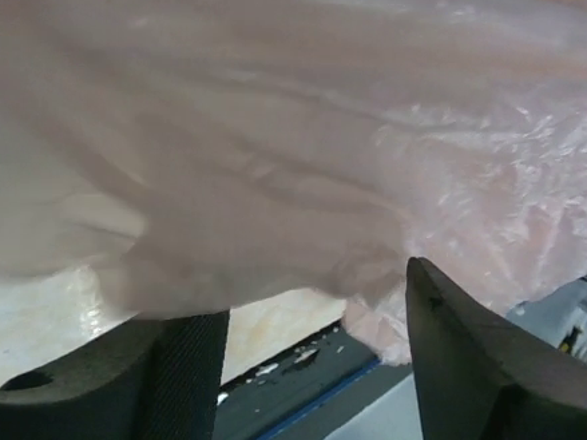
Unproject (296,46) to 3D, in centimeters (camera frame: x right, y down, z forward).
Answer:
(0.1, -5.0, 16.5)

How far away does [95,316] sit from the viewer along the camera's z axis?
8.06 inches

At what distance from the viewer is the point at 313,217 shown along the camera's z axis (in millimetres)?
184

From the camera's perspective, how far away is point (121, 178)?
17.2 centimetres

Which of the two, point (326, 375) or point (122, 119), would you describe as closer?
point (122, 119)

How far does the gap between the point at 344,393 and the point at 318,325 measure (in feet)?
0.295

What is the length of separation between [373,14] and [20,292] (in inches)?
5.29

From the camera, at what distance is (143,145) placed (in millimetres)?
167

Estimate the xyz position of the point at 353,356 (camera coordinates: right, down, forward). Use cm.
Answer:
(4.0, 8.8, 37.9)

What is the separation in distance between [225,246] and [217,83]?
0.171 feet

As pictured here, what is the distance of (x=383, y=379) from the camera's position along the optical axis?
1.416 feet

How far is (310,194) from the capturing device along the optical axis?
0.182 metres

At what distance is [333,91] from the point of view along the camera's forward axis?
0.568 feet

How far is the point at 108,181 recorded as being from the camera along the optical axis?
172 millimetres

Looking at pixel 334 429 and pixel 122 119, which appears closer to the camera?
pixel 122 119

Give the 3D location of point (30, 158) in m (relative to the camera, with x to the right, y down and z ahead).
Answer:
(-0.070, -0.016, 0.155)

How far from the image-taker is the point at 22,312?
0.599 feet

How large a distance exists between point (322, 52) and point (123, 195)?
0.073 metres

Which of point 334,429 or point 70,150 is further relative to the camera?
point 334,429

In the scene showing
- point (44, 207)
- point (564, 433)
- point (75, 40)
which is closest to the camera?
point (564, 433)

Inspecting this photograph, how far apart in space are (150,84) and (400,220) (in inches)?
3.48

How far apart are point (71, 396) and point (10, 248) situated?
0.386 ft

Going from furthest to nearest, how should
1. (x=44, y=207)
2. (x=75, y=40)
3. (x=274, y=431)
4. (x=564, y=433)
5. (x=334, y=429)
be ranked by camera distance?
(x=334, y=429) > (x=274, y=431) > (x=44, y=207) > (x=75, y=40) > (x=564, y=433)
